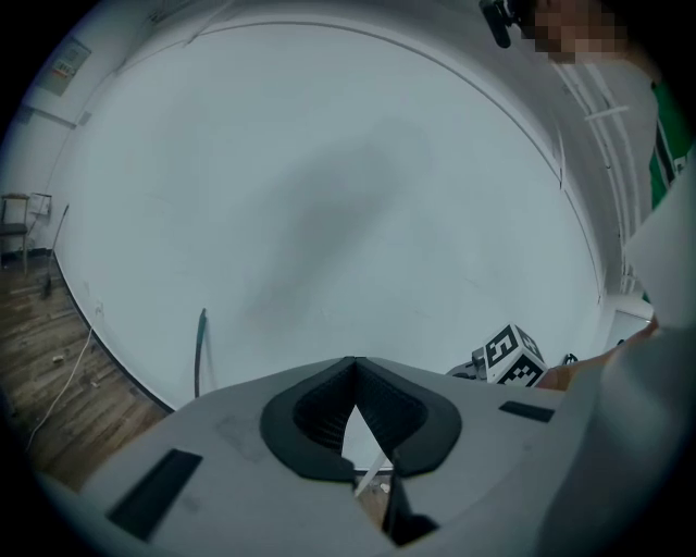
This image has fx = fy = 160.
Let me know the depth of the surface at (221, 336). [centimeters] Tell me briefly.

The range from the camera to the surface at (221, 336) is 42.9 centimeters.

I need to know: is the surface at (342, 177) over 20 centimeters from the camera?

yes

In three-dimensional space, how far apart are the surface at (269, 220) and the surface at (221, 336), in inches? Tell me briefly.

The straight-line distance between the surface at (269, 220) and the surface at (221, 336) is 15.6 inches.

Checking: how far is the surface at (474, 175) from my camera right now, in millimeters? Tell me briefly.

The estimated depth of the surface at (474, 175) from the camera is 449 millimeters.

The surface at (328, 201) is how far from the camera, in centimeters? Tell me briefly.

In camera coordinates, the surface at (328, 201) has a depth of 41.6 centimeters.

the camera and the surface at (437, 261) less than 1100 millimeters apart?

yes

